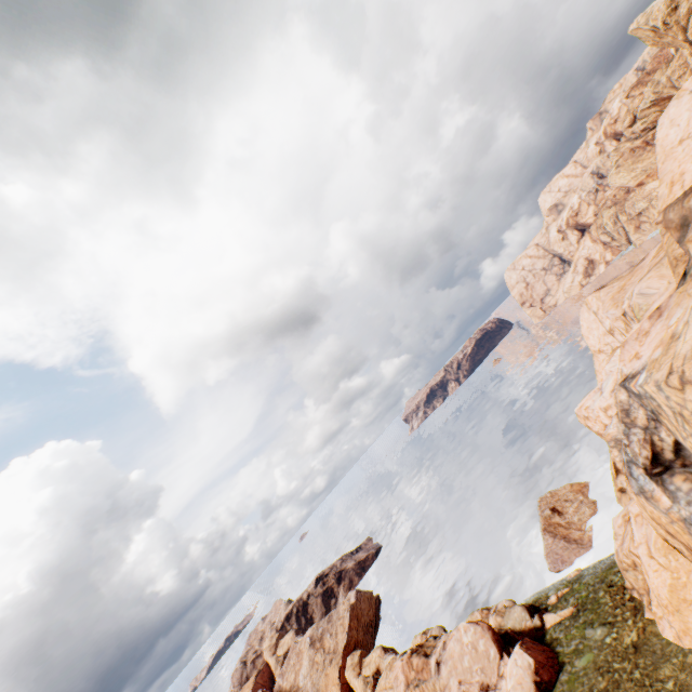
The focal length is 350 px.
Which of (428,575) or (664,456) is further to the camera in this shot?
(428,575)

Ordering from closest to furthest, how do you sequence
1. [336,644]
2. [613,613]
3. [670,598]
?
[670,598] < [613,613] < [336,644]

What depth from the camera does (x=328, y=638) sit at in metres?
69.7

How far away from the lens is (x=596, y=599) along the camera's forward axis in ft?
107

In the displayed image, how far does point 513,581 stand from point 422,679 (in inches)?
802

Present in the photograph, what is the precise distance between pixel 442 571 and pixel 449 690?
36.0 metres

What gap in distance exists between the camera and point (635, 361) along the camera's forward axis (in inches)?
566

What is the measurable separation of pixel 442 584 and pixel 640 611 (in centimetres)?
4146

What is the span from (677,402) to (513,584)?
1933 inches

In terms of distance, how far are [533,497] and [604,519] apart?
16889 millimetres

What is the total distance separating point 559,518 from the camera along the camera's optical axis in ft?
157

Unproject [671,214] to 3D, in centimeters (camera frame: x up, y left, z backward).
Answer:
(873, -2167, -2300)

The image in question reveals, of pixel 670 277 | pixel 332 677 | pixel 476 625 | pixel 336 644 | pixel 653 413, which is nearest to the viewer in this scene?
pixel 653 413

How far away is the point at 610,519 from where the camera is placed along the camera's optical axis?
41.8 metres

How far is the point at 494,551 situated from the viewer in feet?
185

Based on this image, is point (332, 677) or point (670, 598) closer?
point (670, 598)

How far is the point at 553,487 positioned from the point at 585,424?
137ft

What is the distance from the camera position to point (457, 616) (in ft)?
171

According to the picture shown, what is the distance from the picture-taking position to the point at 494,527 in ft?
204

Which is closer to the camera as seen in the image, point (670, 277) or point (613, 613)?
point (670, 277)

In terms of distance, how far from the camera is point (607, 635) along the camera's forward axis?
28078 mm

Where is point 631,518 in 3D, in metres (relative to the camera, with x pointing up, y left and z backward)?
(-13.38, -22.19, -26.84)

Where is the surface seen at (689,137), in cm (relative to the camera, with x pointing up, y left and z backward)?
(1665, -2746, -2767)
